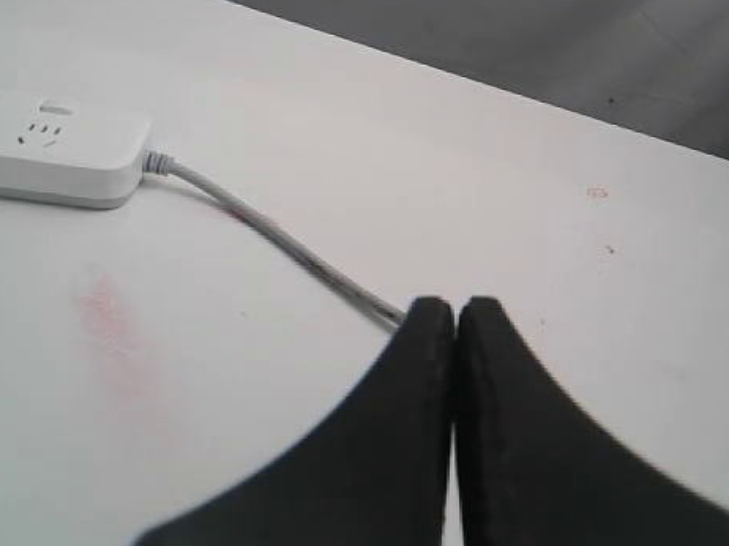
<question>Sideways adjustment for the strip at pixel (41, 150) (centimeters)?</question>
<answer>Left: 20.9cm.</answer>
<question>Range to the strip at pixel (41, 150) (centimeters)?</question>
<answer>40.9cm.</answer>
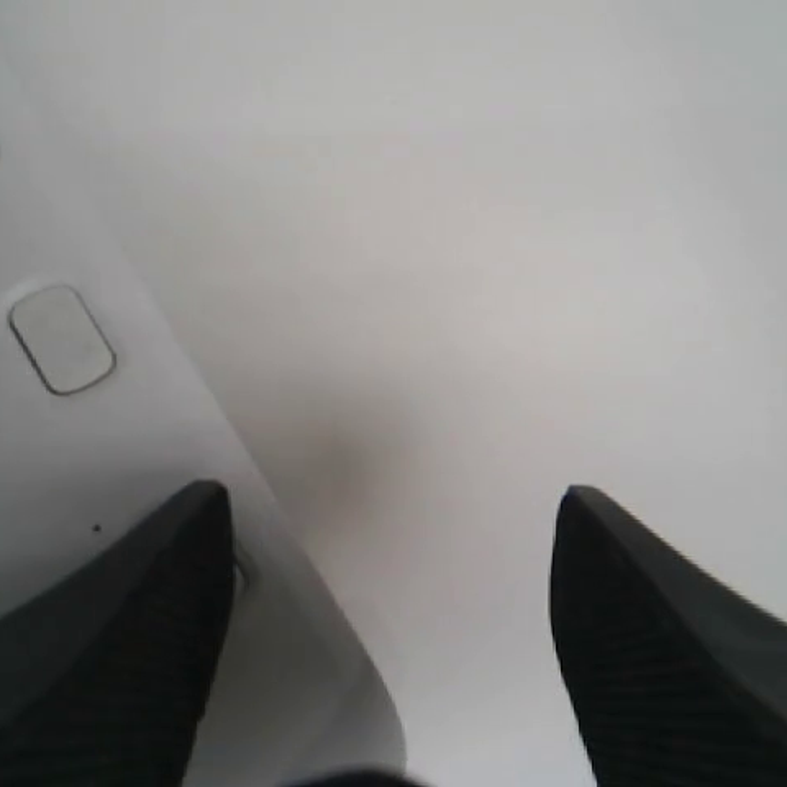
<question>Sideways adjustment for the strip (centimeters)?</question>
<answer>Left: 5.5cm.</answer>
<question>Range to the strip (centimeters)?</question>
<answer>11.7cm.</answer>
